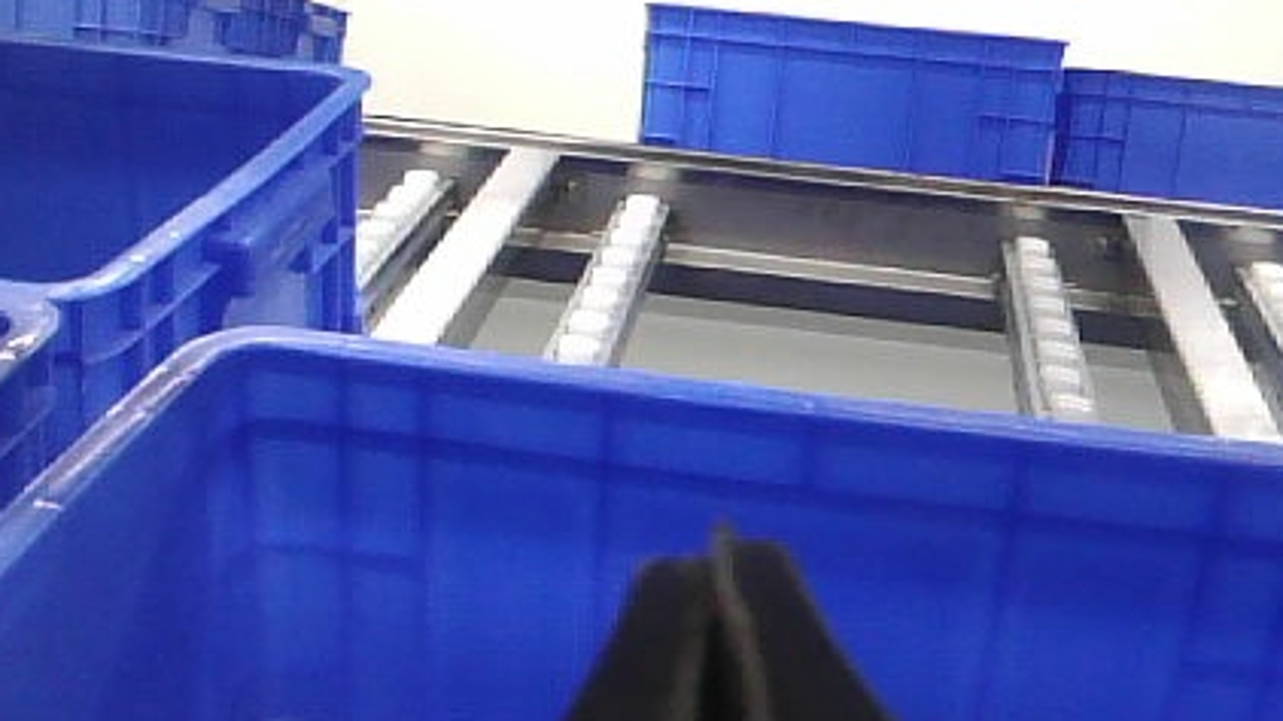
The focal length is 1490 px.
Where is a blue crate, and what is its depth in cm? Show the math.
Pixel: (947, 104)
Endpoints: (645, 76), (1054, 113)
Apparent span = √((1054 − 645)² + (113 − 76)²) = 411 px
True span ≈ 40.1 cm
Distance = focal length × true span ÷ apparent span = 1490 × 40.1 ÷ 411 = 145.4 cm
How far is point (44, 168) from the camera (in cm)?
84.2
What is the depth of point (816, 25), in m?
1.451
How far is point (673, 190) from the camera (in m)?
1.153
